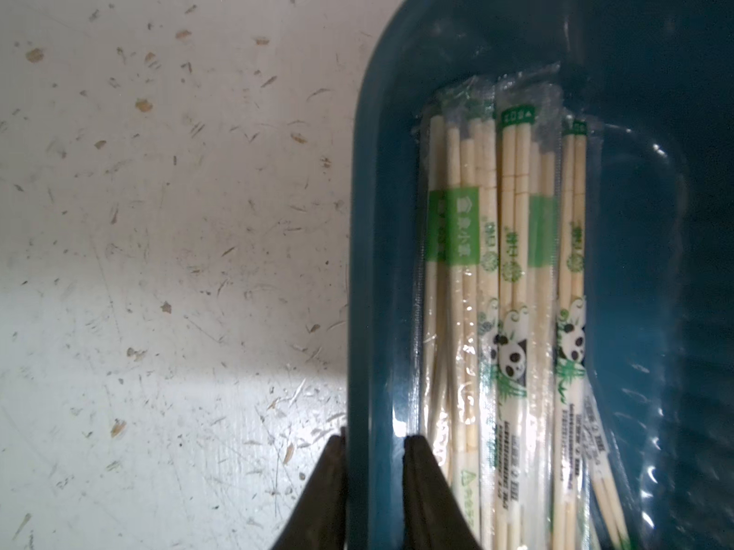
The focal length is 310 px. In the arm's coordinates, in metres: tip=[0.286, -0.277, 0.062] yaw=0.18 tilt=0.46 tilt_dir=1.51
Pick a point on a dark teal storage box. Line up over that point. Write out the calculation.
Dark teal storage box: at (713, 458)
Where the gripper would land: (366, 387)
Gap right in the image ≈ 0.150 m
Gap up in the image ≈ -0.026 m
Image right, in the arm's axes = (cos(yaw), sin(yaw)) = (cos(0.18), sin(0.18)) = (0.984, 0.179)
Image up, in the arm's axes = (-sin(yaw), cos(yaw)) = (-0.179, 0.984)
Move = gap right × image right + gap up × image up = 0.150 × (0.984, 0.179) + (-0.026) × (-0.179, 0.984) = (0.152, 0.001) m
New position = tip + move = (0.286, -0.277) + (0.152, 0.001) = (0.438, -0.276) m
Distance to move = √(0.152² + 0.001²) = 0.152 m
Lined up already (within 0.02 m)? 0.152 ≥ 0.02, so no
